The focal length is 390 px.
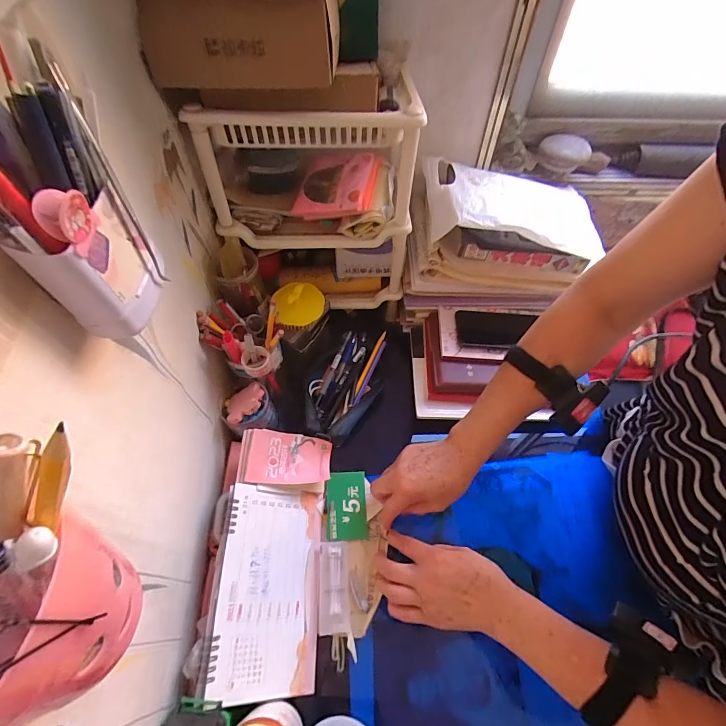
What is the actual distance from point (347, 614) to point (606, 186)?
0.811 metres

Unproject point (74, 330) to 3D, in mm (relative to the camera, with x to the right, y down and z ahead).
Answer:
(-197, -22, 274)

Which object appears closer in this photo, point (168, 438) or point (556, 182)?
point (168, 438)

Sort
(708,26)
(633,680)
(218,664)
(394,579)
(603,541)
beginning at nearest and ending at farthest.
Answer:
(633,680) < (218,664) < (394,579) < (603,541) < (708,26)

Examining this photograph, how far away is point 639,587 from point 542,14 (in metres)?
0.754

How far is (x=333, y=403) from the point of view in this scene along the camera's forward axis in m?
0.591

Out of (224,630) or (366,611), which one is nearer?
(224,630)

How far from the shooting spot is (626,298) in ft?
1.161

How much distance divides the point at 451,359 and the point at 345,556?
1.040 ft

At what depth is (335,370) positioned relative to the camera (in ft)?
2.054

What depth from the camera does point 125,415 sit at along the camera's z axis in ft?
1.109

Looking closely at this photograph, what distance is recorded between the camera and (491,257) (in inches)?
23.66

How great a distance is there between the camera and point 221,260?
53.6 cm

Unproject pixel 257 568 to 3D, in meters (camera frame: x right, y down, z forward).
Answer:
(-0.122, 0.240, 0.454)

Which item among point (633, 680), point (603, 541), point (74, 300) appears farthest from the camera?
point (603, 541)

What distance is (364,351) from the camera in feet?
2.028

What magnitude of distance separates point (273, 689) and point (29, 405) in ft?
1.252

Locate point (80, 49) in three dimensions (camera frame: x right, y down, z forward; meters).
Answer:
(-0.219, -0.244, 0.314)

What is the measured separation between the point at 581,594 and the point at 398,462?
0.937ft

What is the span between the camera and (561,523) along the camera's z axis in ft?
1.766

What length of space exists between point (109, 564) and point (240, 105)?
41.3 centimetres

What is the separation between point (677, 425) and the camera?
31.4 cm

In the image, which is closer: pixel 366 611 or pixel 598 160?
pixel 366 611
